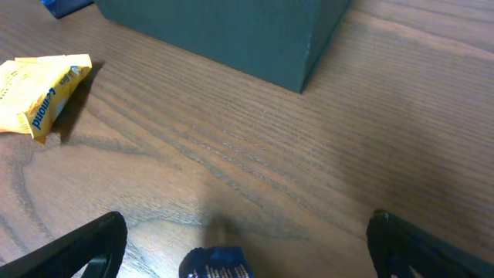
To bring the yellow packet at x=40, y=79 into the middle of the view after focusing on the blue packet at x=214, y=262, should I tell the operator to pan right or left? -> Left.
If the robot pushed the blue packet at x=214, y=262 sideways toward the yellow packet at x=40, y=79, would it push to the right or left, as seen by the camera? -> Left.
